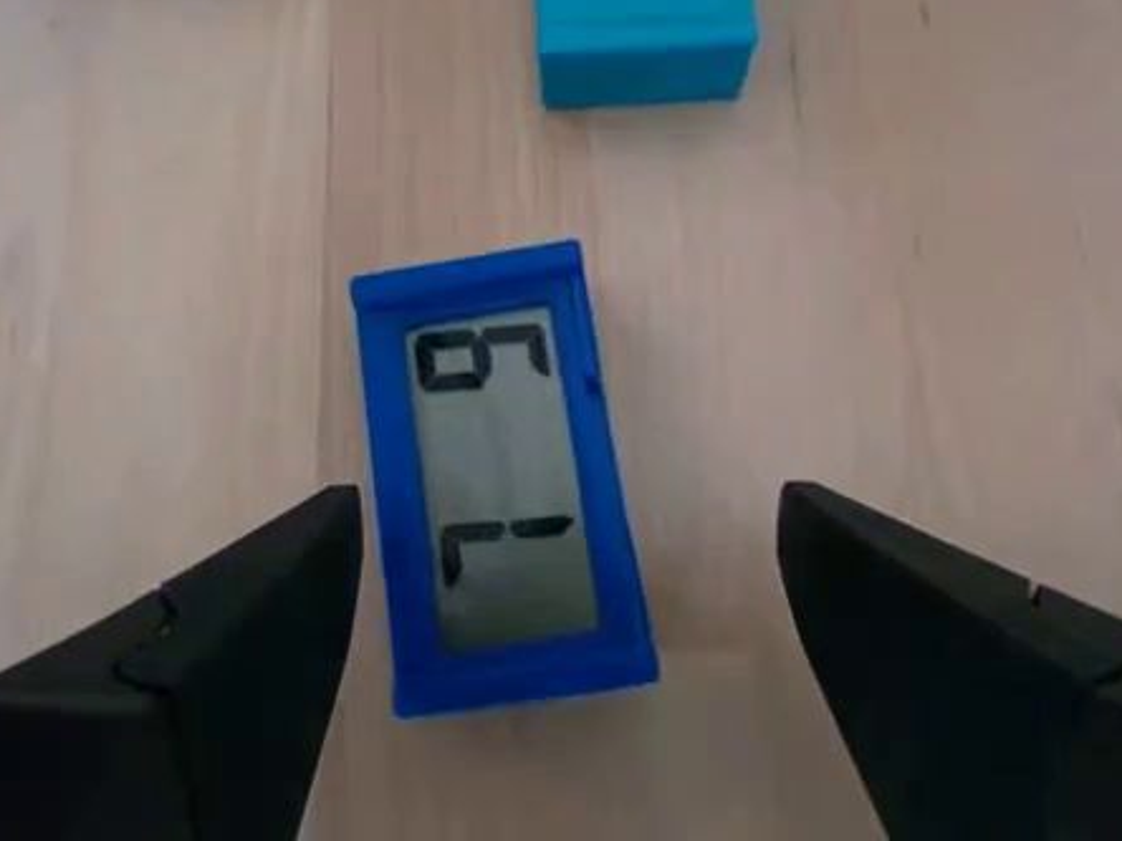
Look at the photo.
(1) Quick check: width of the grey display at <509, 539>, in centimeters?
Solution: roughly 2.1 cm
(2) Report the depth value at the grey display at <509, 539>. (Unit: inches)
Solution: roughly 4.4 in
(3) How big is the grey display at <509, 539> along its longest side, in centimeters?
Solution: roughly 4.6 cm
